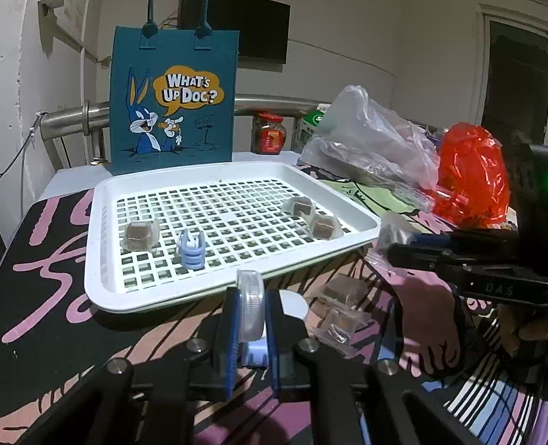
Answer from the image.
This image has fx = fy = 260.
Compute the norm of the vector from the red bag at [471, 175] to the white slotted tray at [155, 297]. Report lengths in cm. 54.9 cm.
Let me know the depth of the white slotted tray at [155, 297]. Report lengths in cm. 15.4 cm.
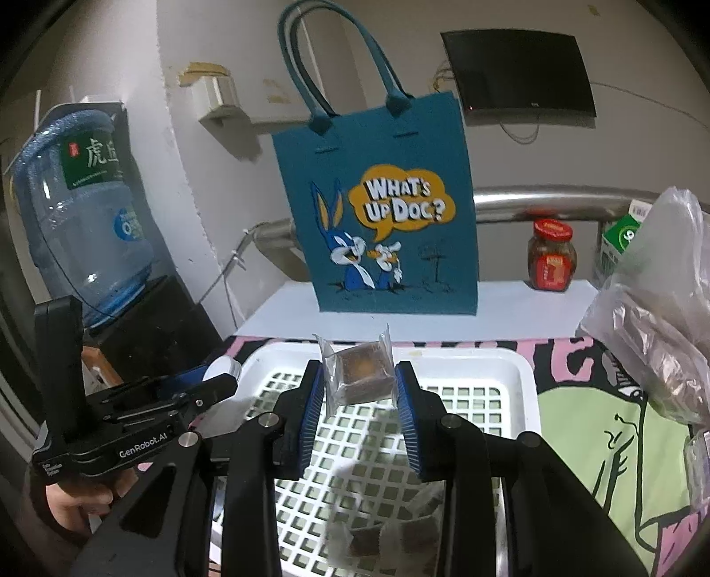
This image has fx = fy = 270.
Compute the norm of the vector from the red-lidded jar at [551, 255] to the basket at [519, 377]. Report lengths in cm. 21.8 cm.
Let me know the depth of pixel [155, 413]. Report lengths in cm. 12.2 cm.
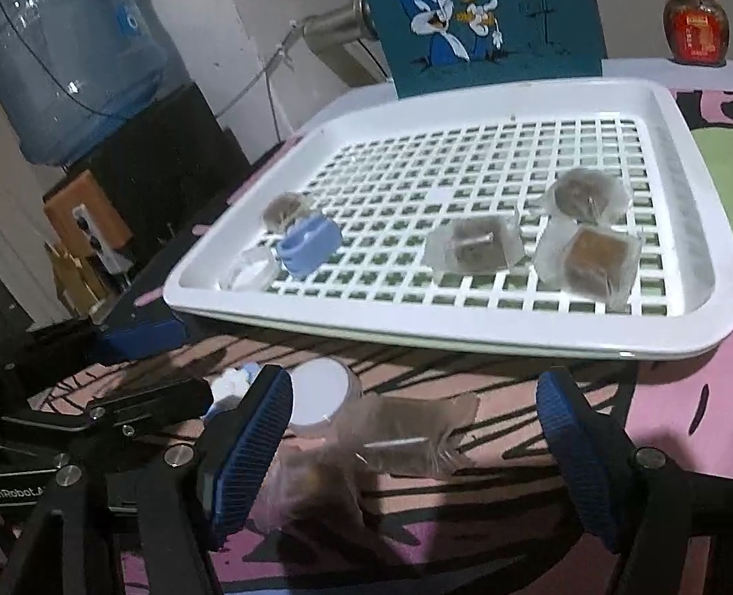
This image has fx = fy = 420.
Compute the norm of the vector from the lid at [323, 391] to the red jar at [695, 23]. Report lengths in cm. 49.9 cm.
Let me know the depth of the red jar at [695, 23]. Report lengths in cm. 26.5 cm.
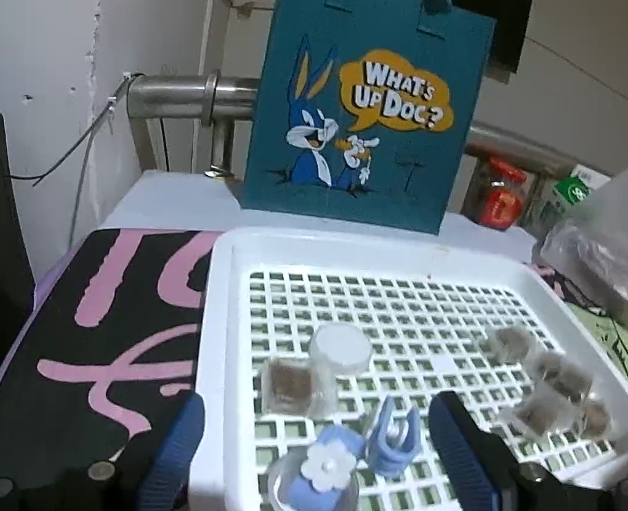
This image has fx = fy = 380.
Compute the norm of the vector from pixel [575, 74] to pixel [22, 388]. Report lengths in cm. 228.3 cm.
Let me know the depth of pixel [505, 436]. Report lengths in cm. 19.3 cm.
